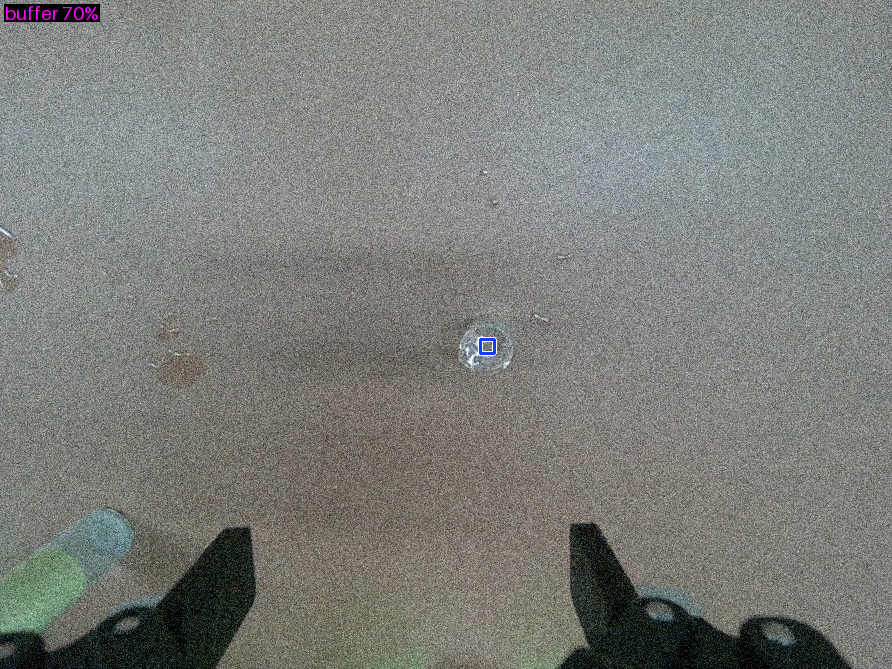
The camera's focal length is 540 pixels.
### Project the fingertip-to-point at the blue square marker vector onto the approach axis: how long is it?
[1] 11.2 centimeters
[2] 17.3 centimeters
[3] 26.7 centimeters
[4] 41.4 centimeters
[4]

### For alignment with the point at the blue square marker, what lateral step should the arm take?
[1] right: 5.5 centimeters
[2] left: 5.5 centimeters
[1]

